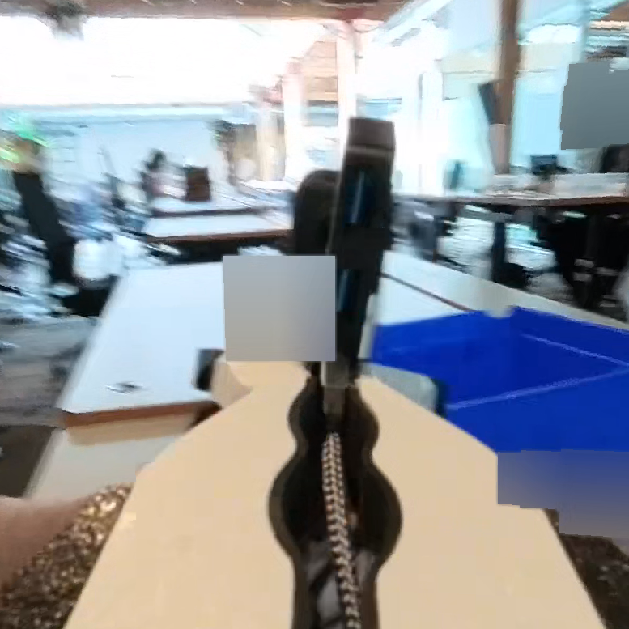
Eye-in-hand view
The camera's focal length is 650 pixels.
> How far is the point at 124,431 from where the picture was taken in m?
0.641 metres
> Which one is more in the foreground, the point at 34,327 or the point at 427,438?
the point at 427,438
> Along the viewing direction, how far away is the point at 261,397 in m?
0.115 metres
> Depth ordering question: the point at 250,507 in front of the point at 544,223 relative to the camera? Write 1 for yes and 0 for no.
1
